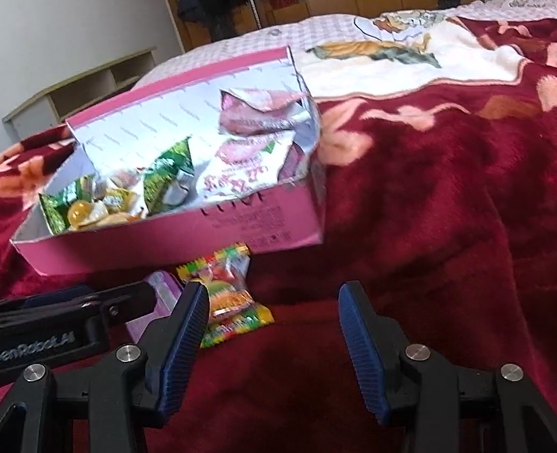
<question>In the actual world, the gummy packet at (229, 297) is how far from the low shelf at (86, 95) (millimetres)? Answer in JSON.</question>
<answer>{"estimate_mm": 1798}</answer>
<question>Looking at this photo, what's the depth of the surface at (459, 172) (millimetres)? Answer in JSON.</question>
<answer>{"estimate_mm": 181}</answer>
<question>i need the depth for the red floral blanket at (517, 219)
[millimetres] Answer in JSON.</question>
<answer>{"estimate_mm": 162}</answer>
